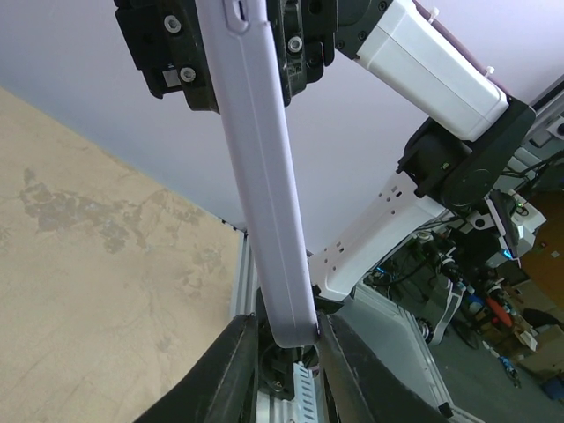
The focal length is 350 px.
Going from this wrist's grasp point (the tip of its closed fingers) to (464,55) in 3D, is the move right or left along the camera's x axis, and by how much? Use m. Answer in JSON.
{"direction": "right", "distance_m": 0.161}

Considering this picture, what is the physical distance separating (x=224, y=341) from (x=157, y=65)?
150 millimetres

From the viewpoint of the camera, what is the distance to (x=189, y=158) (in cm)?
73.6

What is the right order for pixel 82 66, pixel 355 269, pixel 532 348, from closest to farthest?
1. pixel 355 269
2. pixel 82 66
3. pixel 532 348

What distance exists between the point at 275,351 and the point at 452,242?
1354 mm

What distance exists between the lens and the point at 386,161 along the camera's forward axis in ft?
2.563

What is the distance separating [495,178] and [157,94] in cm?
35.3

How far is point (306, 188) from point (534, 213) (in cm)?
144.4

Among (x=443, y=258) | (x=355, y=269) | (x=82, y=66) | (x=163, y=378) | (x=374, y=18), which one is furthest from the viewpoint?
(x=443, y=258)

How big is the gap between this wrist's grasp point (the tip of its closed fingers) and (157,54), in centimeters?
14.7

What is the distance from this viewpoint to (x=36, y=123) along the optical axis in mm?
564

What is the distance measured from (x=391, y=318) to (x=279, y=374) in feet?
1.740

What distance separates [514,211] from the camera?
166.5 cm

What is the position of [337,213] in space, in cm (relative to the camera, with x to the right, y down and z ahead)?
(13.2, 0.3, 84.8)

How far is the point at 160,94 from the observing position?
18.5 cm

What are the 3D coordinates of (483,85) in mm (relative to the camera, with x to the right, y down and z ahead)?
(184, -117, 314)

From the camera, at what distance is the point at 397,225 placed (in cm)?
41.7

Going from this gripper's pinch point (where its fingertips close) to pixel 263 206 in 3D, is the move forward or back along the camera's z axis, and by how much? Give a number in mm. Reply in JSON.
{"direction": "back", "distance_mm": 22}

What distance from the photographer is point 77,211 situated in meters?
0.491

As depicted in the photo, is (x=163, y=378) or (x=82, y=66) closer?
(x=163, y=378)

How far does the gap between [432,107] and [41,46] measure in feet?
2.202

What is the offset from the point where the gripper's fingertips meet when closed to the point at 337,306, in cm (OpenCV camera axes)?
(7.7, 9.9, 39.5)

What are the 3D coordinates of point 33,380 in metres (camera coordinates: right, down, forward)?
(-0.233, 0.156, 0.318)

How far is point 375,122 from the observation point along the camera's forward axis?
72.8cm

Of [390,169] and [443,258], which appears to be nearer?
[390,169]

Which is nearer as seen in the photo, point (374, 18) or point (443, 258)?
point (374, 18)

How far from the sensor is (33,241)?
1.363 feet
